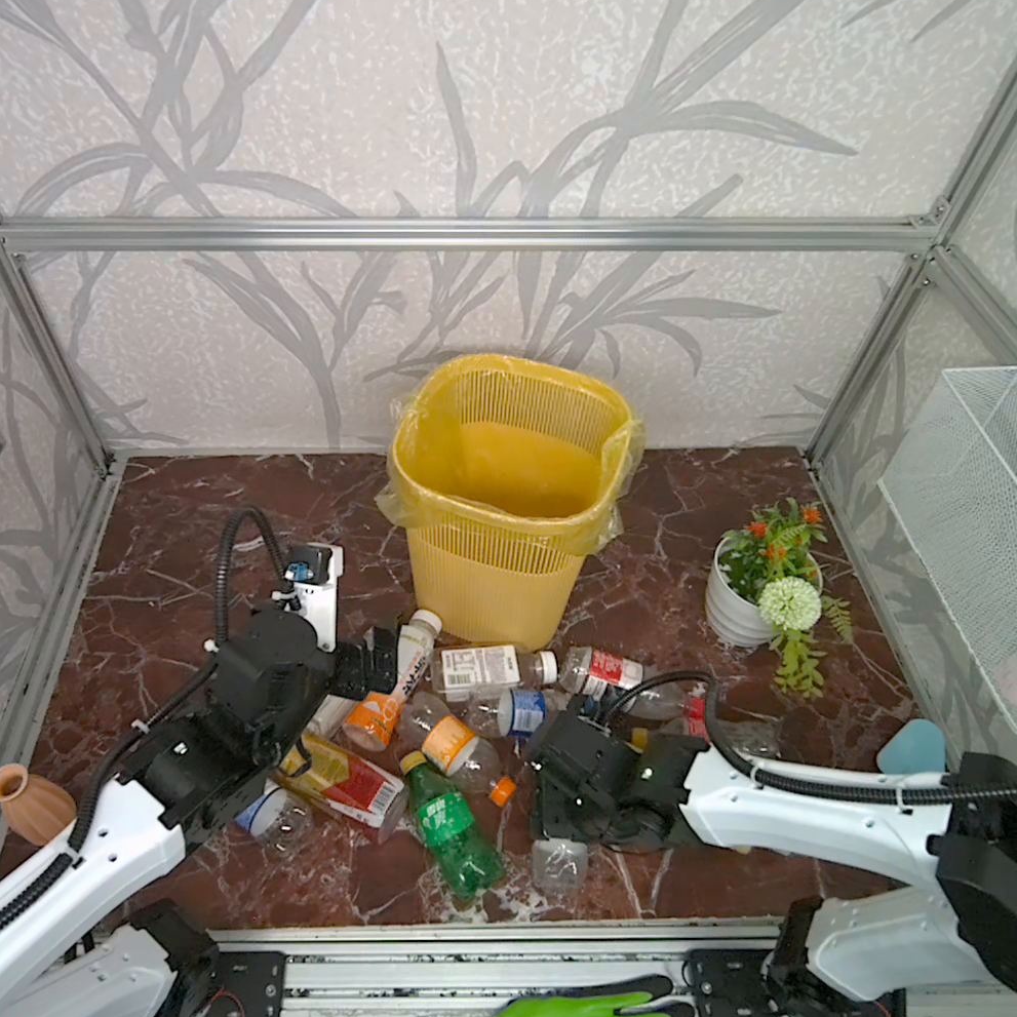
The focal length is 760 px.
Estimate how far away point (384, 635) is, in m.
0.673
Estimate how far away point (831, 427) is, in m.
1.206
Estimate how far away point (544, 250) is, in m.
1.010
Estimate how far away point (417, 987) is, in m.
0.761
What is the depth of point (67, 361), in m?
1.107
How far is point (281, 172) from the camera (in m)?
0.918
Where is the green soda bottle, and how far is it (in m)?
(467, 859), 0.835 m
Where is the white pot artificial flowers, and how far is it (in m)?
(766, 578), 0.905 m
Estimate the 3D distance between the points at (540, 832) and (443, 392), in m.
0.504
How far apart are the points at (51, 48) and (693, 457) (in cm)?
102.1
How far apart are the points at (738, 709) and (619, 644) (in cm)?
16.4
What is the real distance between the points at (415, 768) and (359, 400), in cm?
58.2
